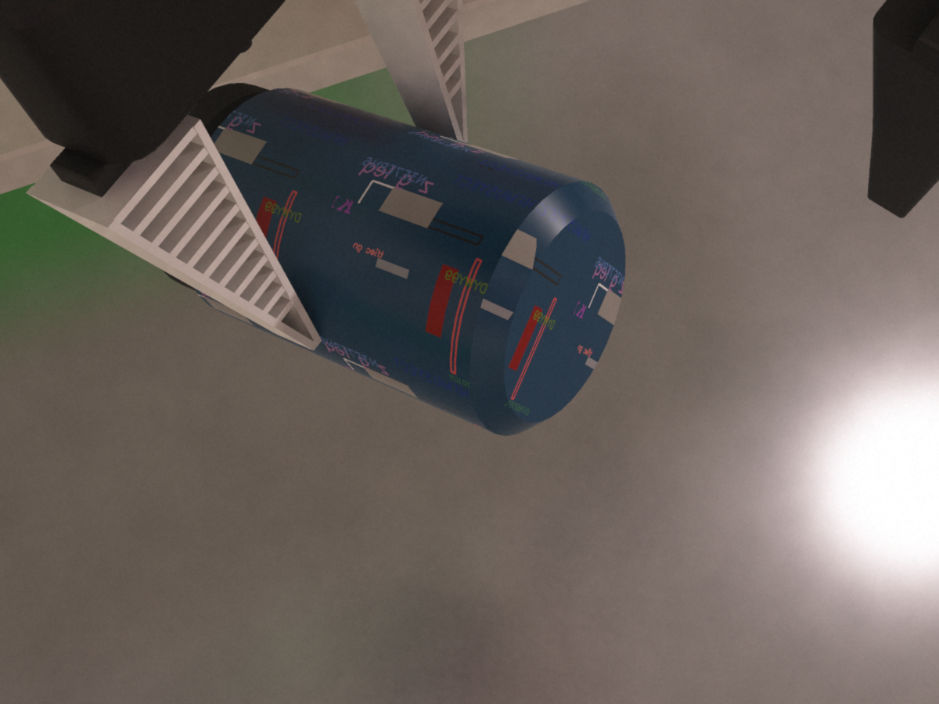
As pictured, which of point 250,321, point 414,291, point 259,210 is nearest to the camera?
point 414,291

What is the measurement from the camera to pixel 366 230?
34.1cm

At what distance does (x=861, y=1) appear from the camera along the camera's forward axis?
1386 mm

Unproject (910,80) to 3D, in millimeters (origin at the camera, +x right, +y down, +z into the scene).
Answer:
(71, -44, 219)

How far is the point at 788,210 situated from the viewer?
1.32m

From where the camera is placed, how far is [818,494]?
1.24m

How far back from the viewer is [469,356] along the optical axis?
0.33 meters

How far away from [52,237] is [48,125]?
107.6 centimetres

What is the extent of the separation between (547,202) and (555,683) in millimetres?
920

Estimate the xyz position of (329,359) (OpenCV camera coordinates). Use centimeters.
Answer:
(-3.9, 0.2, 37.4)

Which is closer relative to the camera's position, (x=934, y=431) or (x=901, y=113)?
(x=901, y=113)

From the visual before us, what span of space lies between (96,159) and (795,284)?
109.2 cm

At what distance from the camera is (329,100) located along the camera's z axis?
1.261ft

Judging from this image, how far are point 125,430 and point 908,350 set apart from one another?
2.415ft

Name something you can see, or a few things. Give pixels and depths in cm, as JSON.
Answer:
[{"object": "jar", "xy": [426, 253], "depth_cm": 33.2}]

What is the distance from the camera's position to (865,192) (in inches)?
52.19

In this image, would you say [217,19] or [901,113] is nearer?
[901,113]

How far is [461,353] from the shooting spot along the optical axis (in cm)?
32.9
